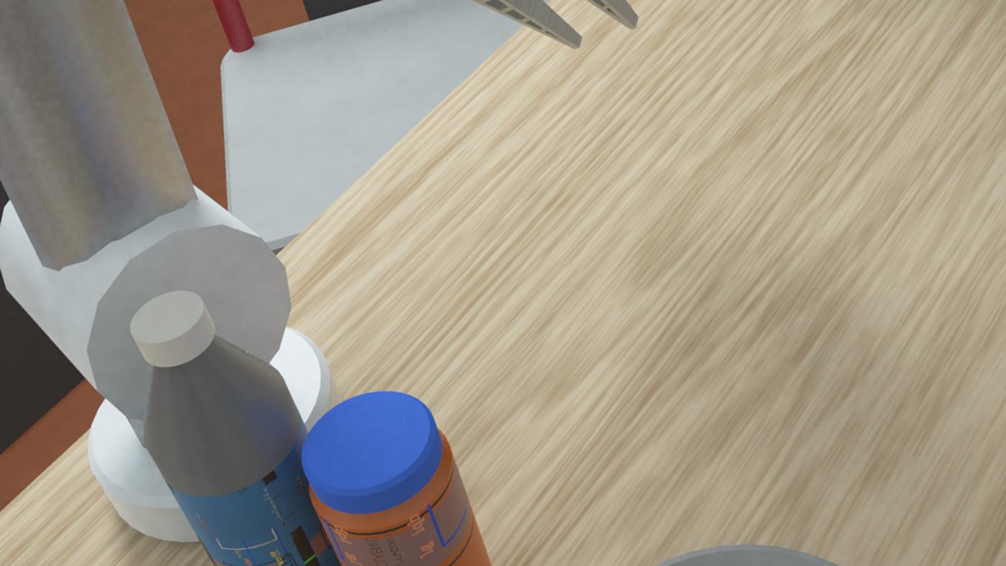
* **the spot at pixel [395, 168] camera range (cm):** 87.5
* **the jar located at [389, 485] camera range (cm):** 50.8
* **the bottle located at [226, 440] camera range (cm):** 52.1
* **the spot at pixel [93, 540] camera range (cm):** 67.7
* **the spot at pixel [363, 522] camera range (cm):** 51.8
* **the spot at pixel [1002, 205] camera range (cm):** 72.5
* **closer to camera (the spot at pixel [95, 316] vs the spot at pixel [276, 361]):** spot at pixel [95, 316]
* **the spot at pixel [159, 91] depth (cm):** 244.5
